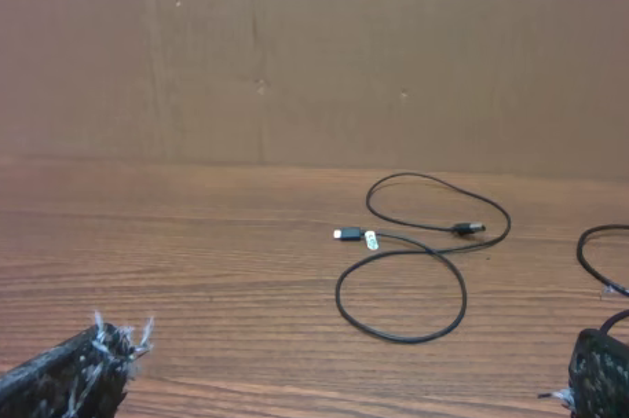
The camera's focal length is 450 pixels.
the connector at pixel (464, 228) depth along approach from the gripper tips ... 34 centimetres
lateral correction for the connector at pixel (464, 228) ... Right
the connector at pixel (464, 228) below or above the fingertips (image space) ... Above
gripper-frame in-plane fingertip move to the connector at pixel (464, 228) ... Right by 11 centimetres; down by 17 centimetres
